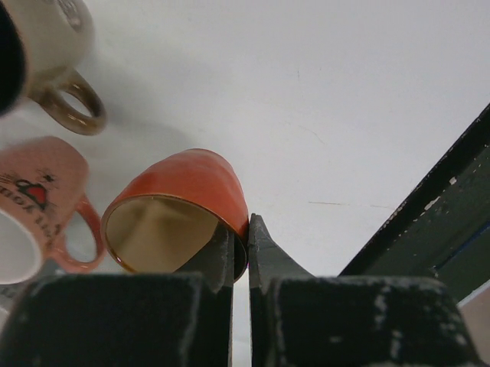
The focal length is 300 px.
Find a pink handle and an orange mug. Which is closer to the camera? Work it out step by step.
Pink handle: pixel (70, 264), depth ≈ 19.1 cm
Orange mug: pixel (167, 213), depth ≈ 16.2 cm
Compare the depths: 16.2 < 19.1
Closer to the camera: orange mug
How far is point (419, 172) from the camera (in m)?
0.238
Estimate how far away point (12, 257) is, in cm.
17.5
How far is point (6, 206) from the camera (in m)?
0.150
